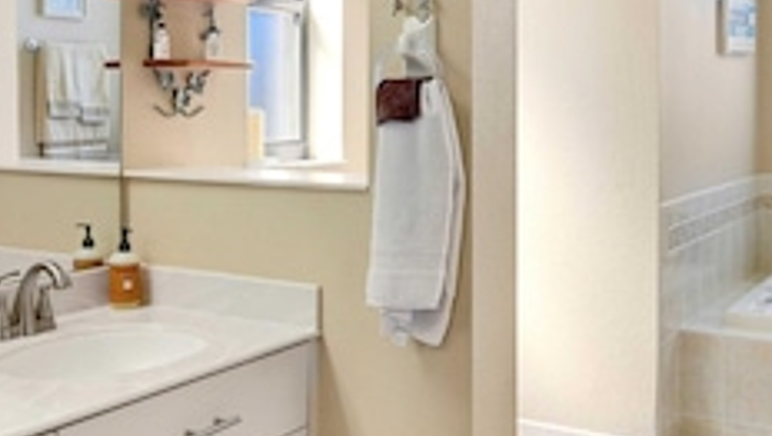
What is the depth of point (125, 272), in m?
2.424
